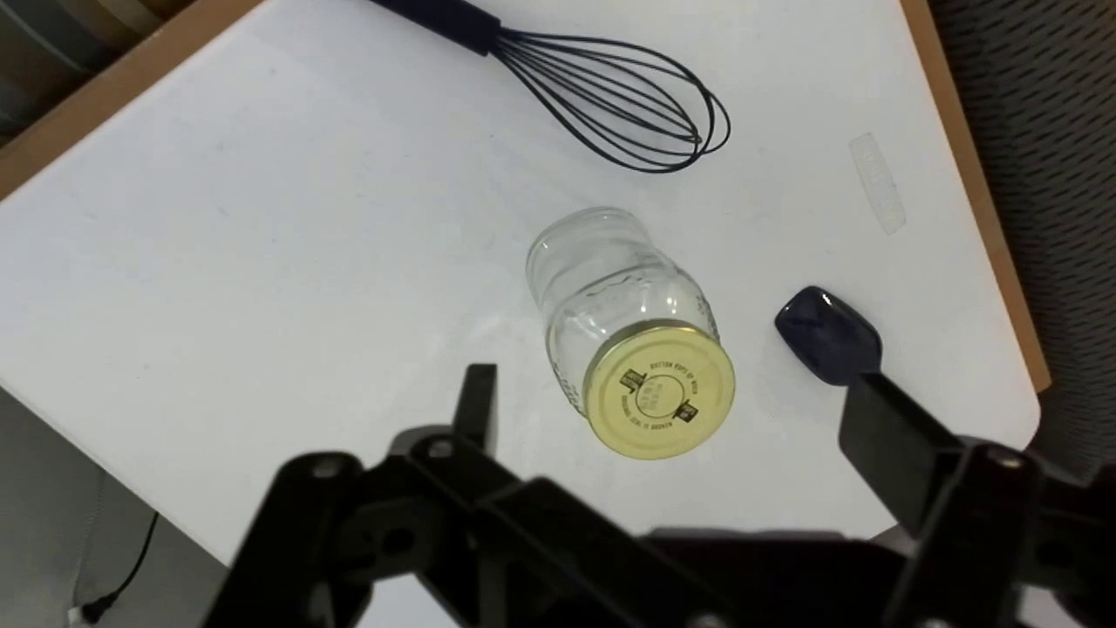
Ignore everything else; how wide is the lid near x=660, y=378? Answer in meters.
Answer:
0.066
